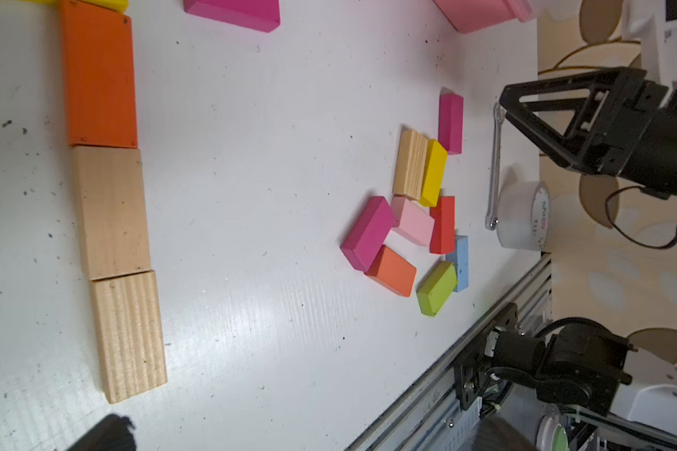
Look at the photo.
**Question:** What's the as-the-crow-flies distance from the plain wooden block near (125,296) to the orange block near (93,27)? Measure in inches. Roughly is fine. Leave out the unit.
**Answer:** 5

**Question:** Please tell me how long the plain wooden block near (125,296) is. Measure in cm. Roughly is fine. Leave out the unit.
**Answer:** 6

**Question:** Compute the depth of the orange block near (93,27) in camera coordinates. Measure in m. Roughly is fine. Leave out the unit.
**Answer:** 0.16

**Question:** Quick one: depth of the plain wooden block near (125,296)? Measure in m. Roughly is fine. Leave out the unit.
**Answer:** 0.18

